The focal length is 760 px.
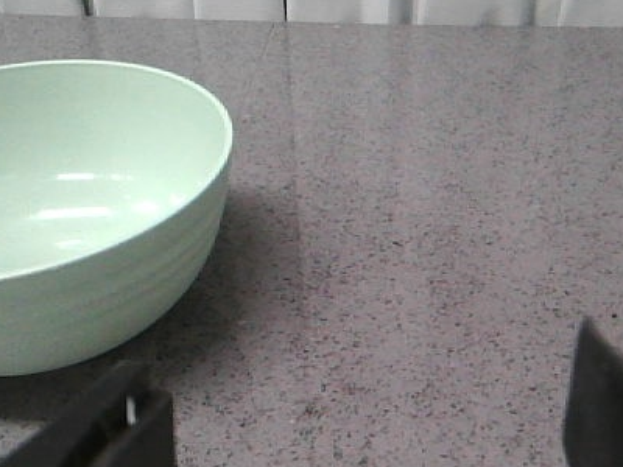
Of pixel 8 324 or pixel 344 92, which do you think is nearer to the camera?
pixel 8 324

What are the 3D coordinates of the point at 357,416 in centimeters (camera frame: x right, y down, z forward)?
(2.1, 8.3, 35.2)

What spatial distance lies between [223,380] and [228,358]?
0.01 m

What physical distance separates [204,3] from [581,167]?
41.4 cm

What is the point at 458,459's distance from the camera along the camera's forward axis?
1.087 feet

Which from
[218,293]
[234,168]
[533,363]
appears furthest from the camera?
[234,168]

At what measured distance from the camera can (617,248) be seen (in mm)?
447

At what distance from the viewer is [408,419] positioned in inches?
13.75

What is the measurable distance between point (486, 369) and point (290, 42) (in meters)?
0.43

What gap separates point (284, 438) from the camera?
34.4 cm

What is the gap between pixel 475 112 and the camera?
0.59 metres

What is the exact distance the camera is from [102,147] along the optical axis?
45.6 cm

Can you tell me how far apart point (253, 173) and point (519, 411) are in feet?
0.83

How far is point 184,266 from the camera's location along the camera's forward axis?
0.35m

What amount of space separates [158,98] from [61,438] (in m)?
0.36

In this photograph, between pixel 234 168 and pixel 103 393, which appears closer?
pixel 103 393

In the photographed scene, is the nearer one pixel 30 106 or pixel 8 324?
pixel 8 324

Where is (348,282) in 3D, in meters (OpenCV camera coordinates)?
(0.021, 0.027, 0.429)

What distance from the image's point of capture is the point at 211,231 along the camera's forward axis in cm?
36.2

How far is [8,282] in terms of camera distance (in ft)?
0.94

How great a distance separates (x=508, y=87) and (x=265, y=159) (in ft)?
0.74

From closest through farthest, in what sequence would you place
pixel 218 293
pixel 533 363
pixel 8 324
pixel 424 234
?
1. pixel 8 324
2. pixel 533 363
3. pixel 218 293
4. pixel 424 234

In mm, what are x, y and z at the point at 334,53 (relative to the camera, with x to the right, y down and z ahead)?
(21, -164, 691)
